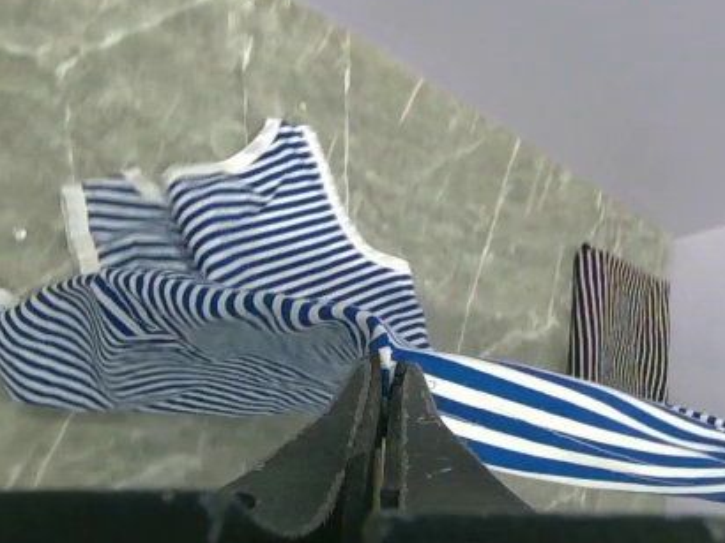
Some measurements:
How far off is the point at (354, 430) from the point at (587, 50)? (in centimeters)
=> I get 60.6 cm.
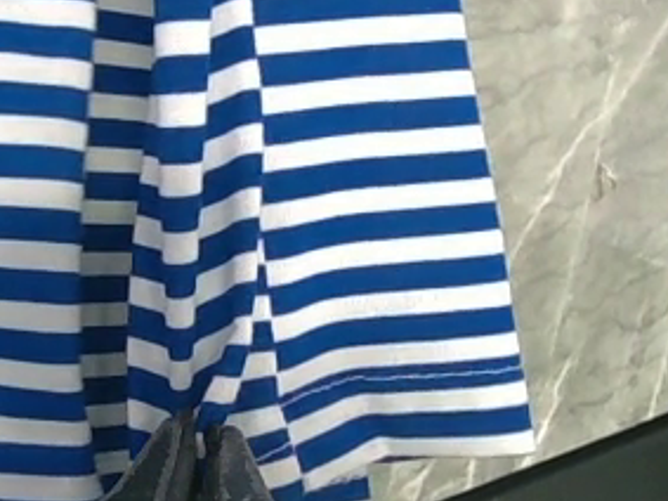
How far off is the point at (171, 192) from the point at (154, 180)? (in centimeters)
=> I get 0.4 cm.
